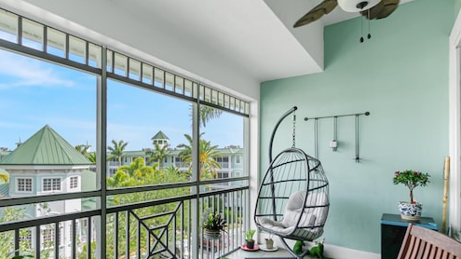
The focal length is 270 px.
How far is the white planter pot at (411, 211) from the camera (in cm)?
290.8
